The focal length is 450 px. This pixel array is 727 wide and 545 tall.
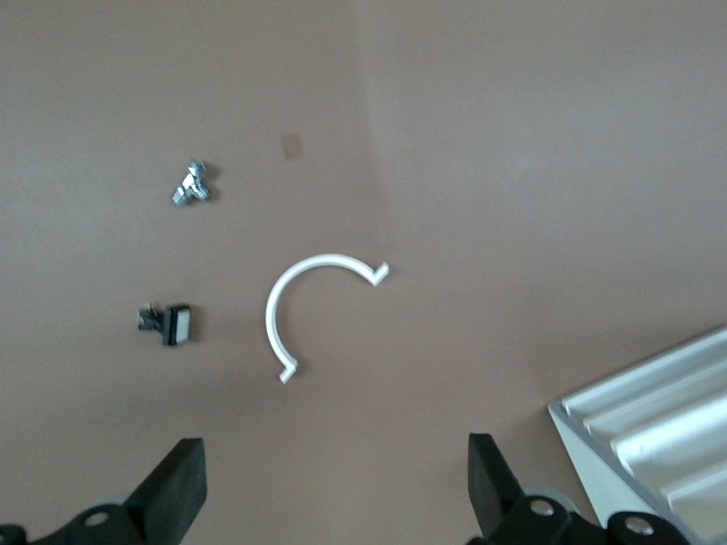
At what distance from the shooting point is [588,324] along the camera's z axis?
585mm

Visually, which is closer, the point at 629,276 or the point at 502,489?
the point at 502,489

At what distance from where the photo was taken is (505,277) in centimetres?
57.8

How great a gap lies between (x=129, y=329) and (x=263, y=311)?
0.179 metres

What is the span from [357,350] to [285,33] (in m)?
0.406

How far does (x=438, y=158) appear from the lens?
0.562 meters

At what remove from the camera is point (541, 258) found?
57.6cm

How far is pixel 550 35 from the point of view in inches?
21.57

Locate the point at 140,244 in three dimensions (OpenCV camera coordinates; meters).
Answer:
(-0.285, -0.036, 0.570)

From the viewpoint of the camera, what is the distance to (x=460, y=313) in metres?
0.582

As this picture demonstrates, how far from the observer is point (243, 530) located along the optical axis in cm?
60.8

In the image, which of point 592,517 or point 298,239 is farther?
point 592,517

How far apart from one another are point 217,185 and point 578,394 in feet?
1.770

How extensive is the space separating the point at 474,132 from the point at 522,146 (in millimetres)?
64

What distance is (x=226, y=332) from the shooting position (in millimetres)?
582

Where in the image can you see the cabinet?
(651, 415)

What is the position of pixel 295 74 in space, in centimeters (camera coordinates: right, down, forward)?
(-8.5, -24.5, 55.0)

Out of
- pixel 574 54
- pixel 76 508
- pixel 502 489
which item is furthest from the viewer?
pixel 76 508
